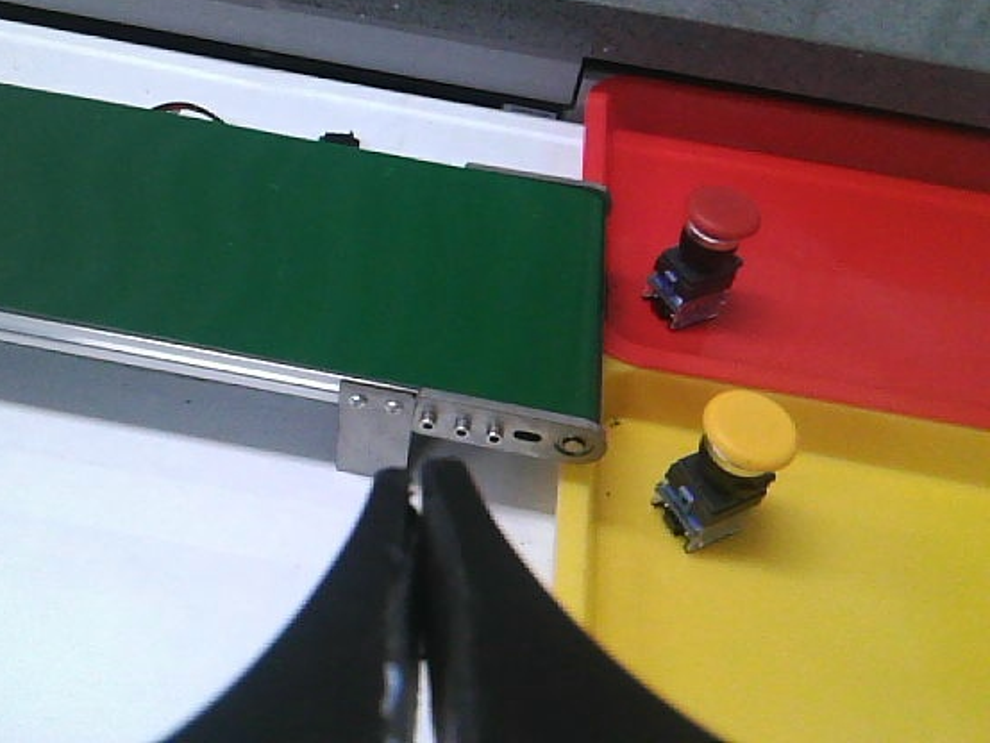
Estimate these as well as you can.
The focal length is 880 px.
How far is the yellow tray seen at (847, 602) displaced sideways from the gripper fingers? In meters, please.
right 0.187 meters
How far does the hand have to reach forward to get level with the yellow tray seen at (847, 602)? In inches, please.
8.7 inches
